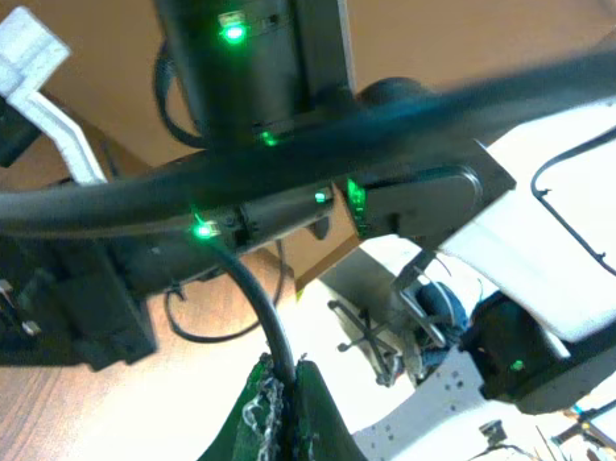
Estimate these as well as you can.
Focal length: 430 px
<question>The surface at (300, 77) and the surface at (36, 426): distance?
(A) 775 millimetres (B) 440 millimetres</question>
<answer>B</answer>
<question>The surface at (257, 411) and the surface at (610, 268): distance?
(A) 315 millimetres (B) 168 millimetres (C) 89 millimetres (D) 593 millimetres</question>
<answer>A</answer>
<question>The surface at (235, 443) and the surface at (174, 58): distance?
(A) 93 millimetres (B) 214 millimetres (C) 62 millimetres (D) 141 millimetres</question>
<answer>D</answer>
